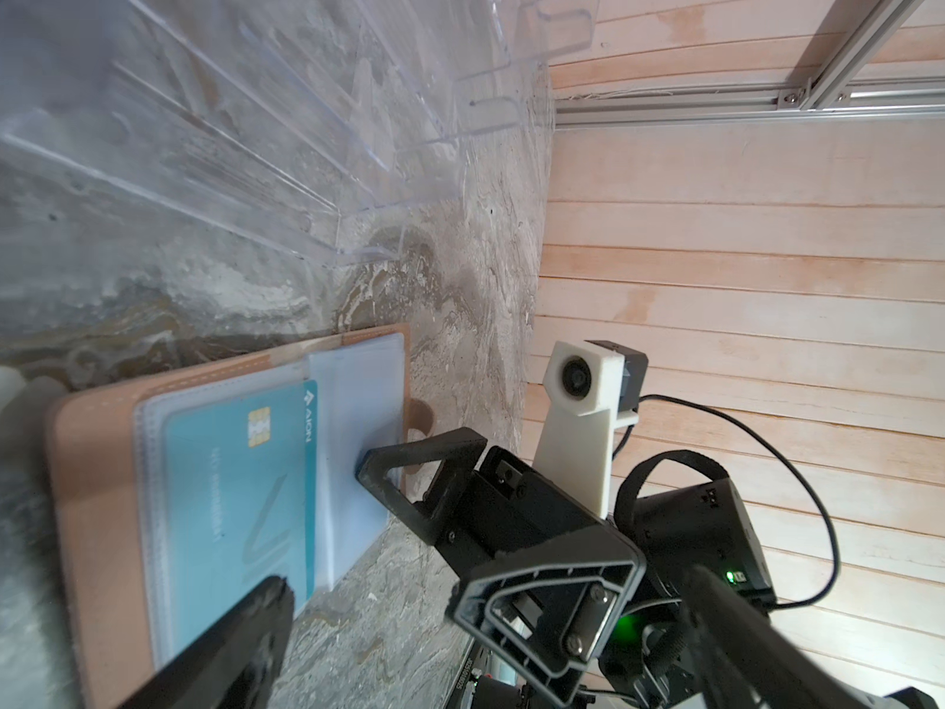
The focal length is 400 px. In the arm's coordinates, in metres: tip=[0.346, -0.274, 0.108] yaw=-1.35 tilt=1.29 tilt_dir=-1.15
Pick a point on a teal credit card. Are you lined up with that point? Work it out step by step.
Teal credit card: at (241, 446)
Spot straight below the gripper: (215, 522)
Offset right in the picture ≈ 0.012 m
Offset up in the picture ≈ 0.018 m
Picture right, in the arm's axes = (cos(yaw), sin(yaw)) = (cos(-1.35), sin(-1.35)) = (0.219, -0.976)
Picture up, in the arm's axes = (-sin(yaw), cos(yaw)) = (0.976, 0.219)
Move = offset right · picture right + offset up · picture up = 0.012 · (0.219, -0.976) + 0.018 · (0.976, 0.219) = (0.020, -0.008) m
Goal = tip + move = (0.346, -0.274) + (0.020, -0.008) = (0.366, -0.282) m
Length of the move = √(0.020² + (-0.008)²) = 0.022 m
Lined up (within 0.02 m)? 0.022 ≥ 0.02, so no
